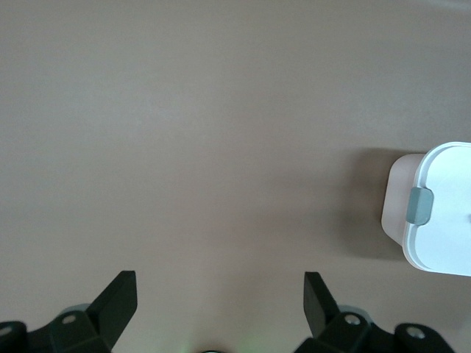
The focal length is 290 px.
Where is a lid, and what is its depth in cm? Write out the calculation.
Location: (437, 234)
Edge pixels: (436, 147), (436, 271)
Apparent span = 271 − 147 = 124 px
Physical span ≈ 22.8 cm
Distance = focal length × physical span ÷ apparent span = 290 × 22.8 ÷ 124 = 53.3 cm
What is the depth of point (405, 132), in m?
0.636
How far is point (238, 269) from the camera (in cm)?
67.0
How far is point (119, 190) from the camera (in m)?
0.636
